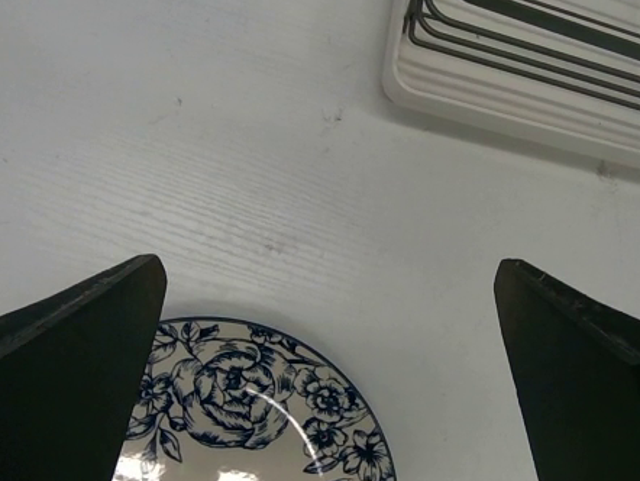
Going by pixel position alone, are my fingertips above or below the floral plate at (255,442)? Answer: above
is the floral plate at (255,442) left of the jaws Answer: yes
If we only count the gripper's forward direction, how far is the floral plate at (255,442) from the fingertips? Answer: 1.3 centimetres
